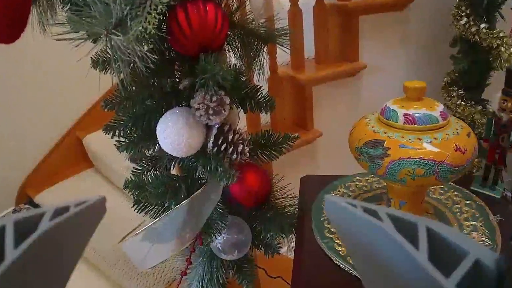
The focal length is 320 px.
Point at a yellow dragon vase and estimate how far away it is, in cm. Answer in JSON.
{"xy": [417, 148], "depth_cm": 32.1}
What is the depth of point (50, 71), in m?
1.64
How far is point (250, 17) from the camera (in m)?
0.42
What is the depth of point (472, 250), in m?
0.06
